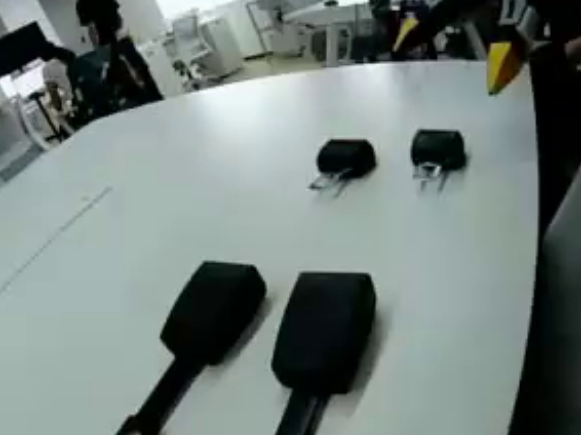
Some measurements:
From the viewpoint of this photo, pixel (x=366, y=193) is 39.8 cm away.
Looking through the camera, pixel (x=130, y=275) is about 39.5 cm away.
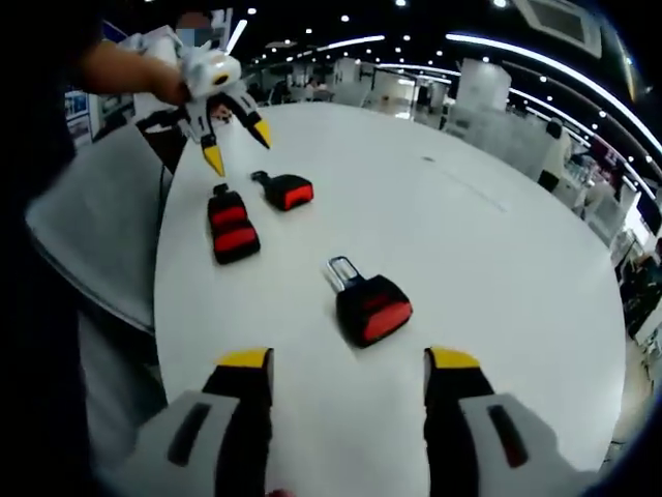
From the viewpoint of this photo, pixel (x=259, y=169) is 40.1 cm away.
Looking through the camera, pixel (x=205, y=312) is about 16.9 cm away.
